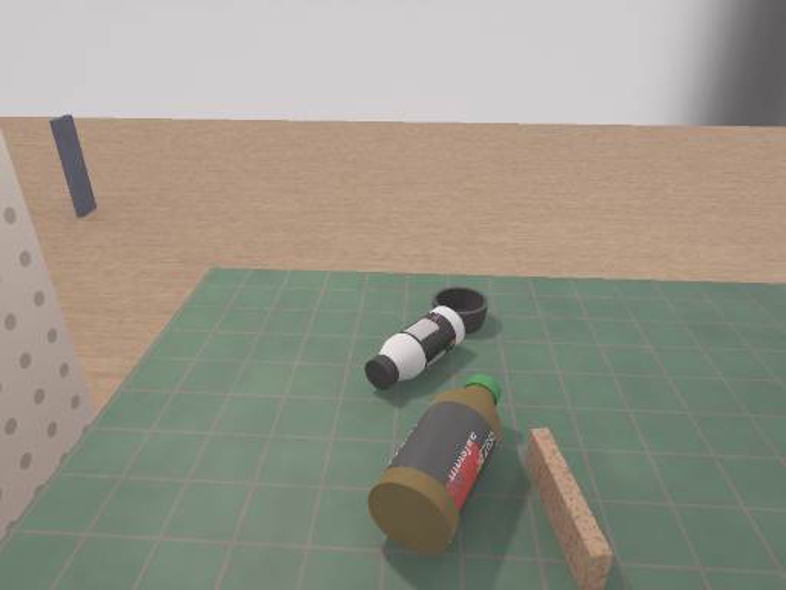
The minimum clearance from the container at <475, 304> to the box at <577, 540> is 18 cm.
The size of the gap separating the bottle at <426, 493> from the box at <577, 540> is 2 cm.
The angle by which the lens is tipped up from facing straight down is 61 deg.
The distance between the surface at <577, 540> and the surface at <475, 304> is 32 cm.
